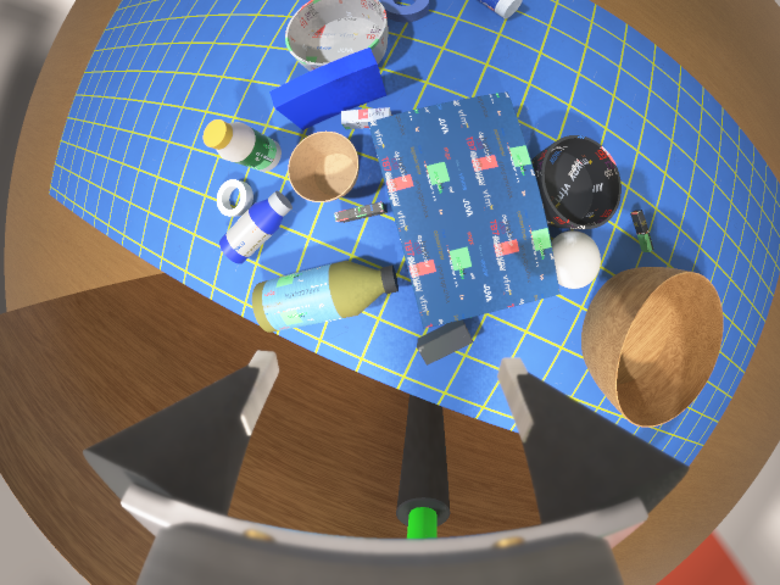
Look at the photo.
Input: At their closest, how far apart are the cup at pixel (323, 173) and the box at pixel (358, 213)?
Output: ~1.3 centimeters.
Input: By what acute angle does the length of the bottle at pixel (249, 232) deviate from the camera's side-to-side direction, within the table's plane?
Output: ~37°.
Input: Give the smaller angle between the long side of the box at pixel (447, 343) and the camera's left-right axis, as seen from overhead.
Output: ~29°.
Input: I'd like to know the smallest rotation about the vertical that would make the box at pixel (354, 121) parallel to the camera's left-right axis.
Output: ~0°.
